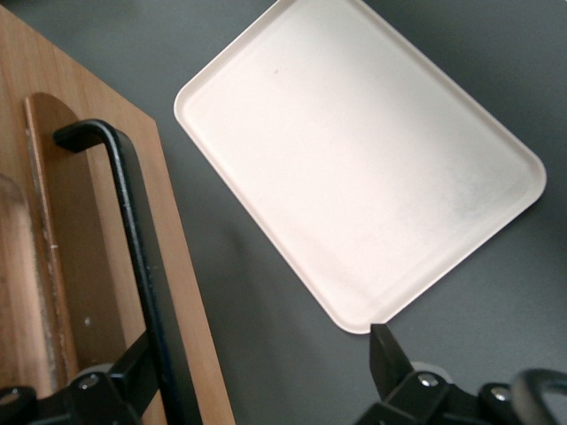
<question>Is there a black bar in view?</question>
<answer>yes</answer>
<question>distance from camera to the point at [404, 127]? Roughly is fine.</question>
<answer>39 centimetres</answer>
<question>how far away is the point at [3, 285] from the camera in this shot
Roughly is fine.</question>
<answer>13 centimetres</answer>
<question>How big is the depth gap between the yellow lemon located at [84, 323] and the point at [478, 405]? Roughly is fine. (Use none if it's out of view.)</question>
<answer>none</answer>
